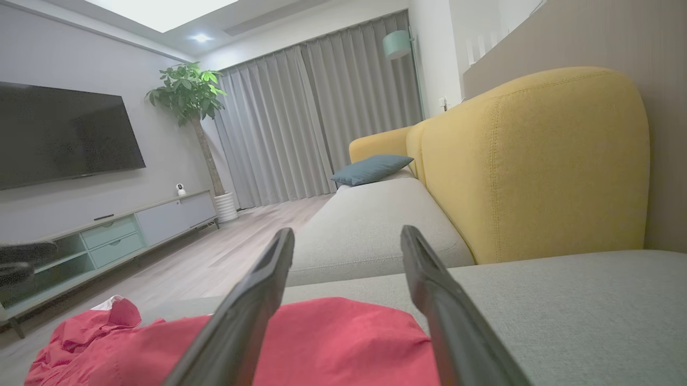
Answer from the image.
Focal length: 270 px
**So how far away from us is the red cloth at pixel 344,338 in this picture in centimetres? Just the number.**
22

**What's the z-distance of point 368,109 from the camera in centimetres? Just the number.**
358

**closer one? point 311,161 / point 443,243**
point 443,243

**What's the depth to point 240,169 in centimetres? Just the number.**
412

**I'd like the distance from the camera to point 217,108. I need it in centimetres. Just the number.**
321

